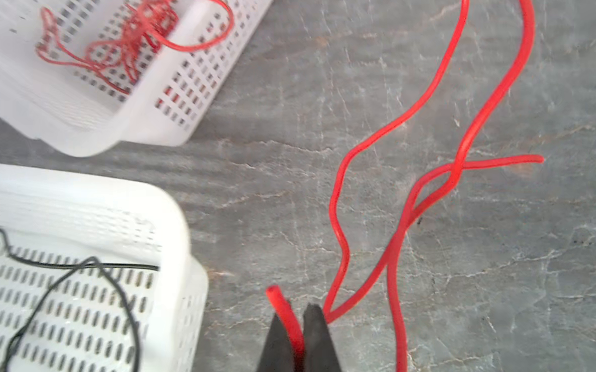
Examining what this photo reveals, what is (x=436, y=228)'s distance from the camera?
23.8 cm

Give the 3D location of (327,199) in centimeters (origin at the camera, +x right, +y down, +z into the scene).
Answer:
(2.2, 0.8, 26.1)

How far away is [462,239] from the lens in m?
0.233

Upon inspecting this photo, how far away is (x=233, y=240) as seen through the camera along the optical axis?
27.2cm

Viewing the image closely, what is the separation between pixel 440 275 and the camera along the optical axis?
23.2 cm

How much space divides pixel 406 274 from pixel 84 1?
0.411m

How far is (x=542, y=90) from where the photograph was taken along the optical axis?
0.240 metres

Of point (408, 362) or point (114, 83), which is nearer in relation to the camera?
point (408, 362)

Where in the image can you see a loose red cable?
(455, 168)

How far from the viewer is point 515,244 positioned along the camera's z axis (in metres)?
0.225

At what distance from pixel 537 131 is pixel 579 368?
134 mm

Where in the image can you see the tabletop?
(591,313)

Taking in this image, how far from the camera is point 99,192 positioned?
18.5 cm

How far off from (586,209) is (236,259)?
0.776 feet

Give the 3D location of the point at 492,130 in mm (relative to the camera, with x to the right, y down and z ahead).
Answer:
(141, -39, 243)

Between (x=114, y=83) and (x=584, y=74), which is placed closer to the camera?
(x=584, y=74)

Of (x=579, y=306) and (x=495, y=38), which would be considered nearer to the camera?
(x=579, y=306)

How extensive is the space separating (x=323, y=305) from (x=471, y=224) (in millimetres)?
112

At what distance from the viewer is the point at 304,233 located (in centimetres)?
26.0
